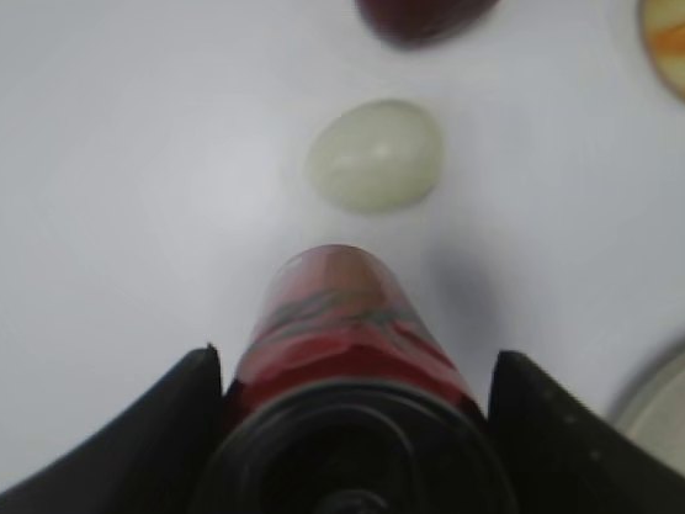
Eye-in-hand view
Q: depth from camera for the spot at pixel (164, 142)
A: 28.6 centimetres
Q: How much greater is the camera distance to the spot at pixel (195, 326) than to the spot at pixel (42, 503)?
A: 22.2 centimetres
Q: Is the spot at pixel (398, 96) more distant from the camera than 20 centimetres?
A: Yes
